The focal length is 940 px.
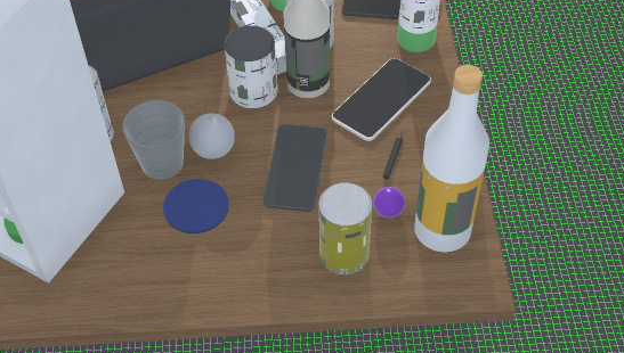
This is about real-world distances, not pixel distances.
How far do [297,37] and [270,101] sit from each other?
0.423ft

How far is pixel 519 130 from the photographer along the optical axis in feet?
8.221

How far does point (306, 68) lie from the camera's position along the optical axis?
1.403 meters

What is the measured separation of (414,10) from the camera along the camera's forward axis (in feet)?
4.734

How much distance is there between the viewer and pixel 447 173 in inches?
45.16

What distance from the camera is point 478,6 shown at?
279.9cm

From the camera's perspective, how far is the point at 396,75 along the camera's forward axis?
1.468 meters

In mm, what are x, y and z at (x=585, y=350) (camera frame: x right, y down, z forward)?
(599, 382, 2115)

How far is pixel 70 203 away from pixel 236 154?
0.891 feet

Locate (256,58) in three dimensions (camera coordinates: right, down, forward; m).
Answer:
(-0.080, -0.170, 1.357)

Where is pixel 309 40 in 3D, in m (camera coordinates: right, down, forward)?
(-0.003, -0.195, 1.357)

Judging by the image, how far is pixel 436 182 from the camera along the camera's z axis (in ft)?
3.842

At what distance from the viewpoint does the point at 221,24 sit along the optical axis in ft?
4.750

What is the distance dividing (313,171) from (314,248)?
128 millimetres

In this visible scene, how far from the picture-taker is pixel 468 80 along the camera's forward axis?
1.058 m
